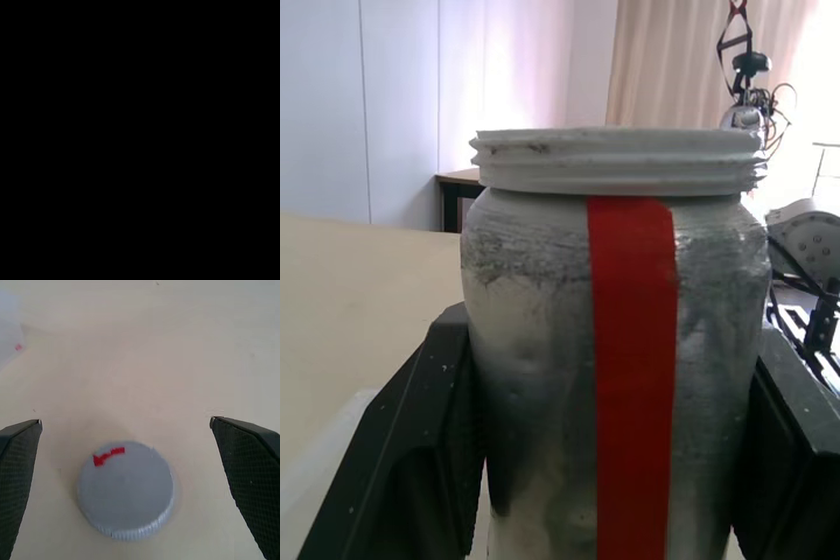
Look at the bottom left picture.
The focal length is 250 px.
Operator: Width across the silver lid at pixel 126,498, please.
Robot: 52 millimeters
Operator: What's the depth of the silver lid at pixel 126,498 in this frame?
Robot: 129 millimeters
